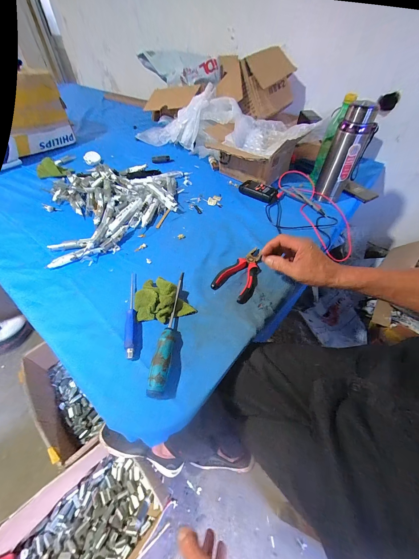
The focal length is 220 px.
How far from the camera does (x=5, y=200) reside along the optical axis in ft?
2.207

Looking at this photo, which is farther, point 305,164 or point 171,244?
point 305,164

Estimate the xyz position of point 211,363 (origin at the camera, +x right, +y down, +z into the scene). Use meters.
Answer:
(0.003, 0.139, 0.372)

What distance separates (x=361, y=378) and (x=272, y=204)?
0.488 m

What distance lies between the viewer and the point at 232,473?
75.4 centimetres

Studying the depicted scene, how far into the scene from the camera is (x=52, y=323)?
1.325ft

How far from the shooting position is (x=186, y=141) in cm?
83.7

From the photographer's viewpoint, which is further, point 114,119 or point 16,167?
point 114,119

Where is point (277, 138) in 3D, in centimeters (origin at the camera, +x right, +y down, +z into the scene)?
(22.0, -45.4, 72.0)

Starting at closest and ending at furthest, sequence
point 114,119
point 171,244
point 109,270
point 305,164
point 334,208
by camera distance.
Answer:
point 109,270 → point 171,244 → point 334,208 → point 305,164 → point 114,119

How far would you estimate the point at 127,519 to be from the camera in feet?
2.195

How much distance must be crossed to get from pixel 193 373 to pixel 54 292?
0.327m

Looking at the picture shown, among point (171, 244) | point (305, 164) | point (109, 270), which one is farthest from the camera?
point (305, 164)

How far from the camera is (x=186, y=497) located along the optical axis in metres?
0.719

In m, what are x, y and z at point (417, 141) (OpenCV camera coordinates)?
(0.741, -0.492, 0.799)

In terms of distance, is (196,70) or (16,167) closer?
(16,167)

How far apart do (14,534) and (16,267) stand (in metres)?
0.751

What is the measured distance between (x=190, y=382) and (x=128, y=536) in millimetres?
687

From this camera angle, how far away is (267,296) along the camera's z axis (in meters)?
0.448

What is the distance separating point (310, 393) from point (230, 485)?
0.623 metres

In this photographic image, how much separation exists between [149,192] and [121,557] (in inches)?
40.28

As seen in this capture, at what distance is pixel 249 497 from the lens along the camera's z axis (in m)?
0.720

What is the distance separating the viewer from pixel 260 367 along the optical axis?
0.395 m
